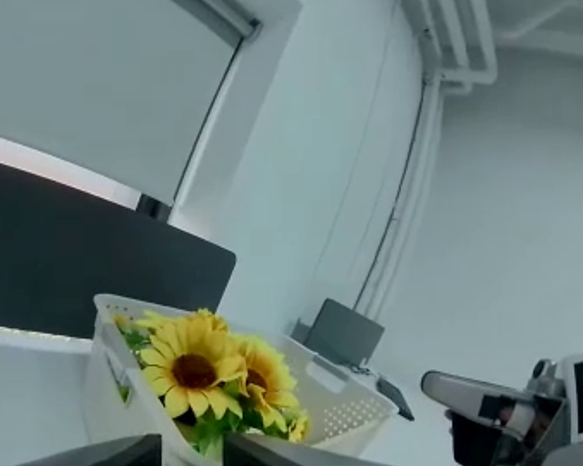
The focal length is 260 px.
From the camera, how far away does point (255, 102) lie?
26.17 inches

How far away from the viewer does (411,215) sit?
5.099 ft

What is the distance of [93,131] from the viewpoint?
0.503 metres

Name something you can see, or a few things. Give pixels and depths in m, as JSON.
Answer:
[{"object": "basket", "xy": [349, 411], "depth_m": 0.338}, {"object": "sunflowers", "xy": [203, 370], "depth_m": 0.168}]

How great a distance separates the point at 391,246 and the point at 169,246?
1.262 meters

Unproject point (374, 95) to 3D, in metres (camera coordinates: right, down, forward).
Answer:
(0.361, -0.573, 1.139)

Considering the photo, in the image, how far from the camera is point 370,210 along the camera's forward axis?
127.4 cm

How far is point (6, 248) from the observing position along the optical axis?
0.210 meters

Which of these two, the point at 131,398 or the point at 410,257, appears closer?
the point at 131,398

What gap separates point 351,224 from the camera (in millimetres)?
1146

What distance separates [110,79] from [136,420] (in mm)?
723

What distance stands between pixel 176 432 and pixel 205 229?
1.792ft

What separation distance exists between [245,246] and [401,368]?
1.277m

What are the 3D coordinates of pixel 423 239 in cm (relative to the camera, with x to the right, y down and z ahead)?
(80.0, 1.2, 164.8)

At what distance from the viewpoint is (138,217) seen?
0.363 metres

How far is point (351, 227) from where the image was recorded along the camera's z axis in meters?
1.150

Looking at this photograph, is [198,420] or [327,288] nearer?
[198,420]

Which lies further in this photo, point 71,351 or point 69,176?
point 69,176
